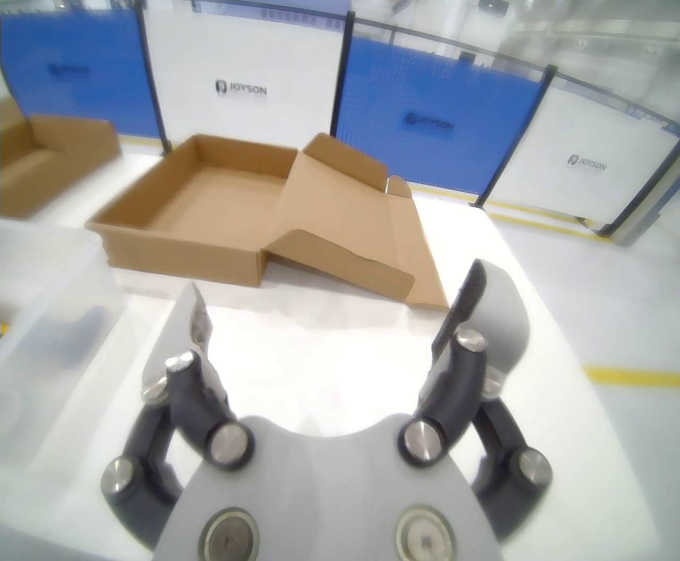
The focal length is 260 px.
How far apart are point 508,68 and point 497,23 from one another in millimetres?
310

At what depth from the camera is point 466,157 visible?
221.5cm

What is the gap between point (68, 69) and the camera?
1.897m

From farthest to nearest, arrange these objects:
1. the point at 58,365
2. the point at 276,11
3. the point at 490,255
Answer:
the point at 276,11 > the point at 490,255 > the point at 58,365

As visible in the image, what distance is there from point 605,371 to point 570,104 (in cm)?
201.3

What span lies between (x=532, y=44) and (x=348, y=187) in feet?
7.722

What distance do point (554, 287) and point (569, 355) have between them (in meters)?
1.983

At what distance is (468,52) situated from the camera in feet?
5.600

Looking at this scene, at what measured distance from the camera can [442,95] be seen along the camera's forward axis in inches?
74.48

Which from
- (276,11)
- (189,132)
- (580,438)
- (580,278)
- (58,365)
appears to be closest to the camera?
(58,365)

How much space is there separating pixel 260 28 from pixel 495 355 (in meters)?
2.461

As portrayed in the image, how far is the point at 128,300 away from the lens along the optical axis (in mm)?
303

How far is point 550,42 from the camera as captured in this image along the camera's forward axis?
1.630 m

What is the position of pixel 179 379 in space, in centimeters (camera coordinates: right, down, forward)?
(-4.4, 3.1, 7.4)

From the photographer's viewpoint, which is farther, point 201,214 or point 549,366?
point 201,214

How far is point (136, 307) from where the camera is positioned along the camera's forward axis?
298 mm

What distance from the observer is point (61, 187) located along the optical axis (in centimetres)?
42.4

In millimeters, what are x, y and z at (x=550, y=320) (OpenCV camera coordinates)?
(341, 73, 378)

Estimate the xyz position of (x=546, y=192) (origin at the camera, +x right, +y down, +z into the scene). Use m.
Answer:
(2.130, -0.796, 2.389)

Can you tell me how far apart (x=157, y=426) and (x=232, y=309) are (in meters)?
0.249

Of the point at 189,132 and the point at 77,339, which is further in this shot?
the point at 189,132

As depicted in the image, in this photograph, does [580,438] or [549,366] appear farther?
[549,366]

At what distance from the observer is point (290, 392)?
10.16 inches
